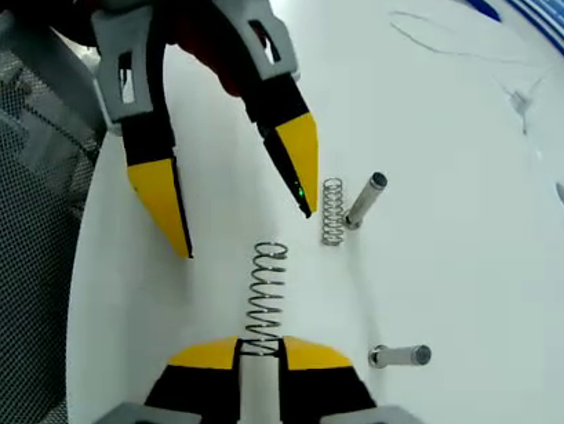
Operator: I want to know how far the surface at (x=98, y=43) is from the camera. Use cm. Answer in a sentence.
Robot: The surface at (x=98, y=43) sits about 10.1 centimetres away.
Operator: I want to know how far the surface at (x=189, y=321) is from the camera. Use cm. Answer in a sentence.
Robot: The surface at (x=189, y=321) sits about 17.8 centimetres away.
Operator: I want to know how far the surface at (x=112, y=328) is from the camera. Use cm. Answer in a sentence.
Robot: The surface at (x=112, y=328) sits about 16.7 centimetres away.
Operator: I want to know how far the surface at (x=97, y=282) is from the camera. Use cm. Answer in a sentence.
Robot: The surface at (x=97, y=282) sits about 17.9 centimetres away.
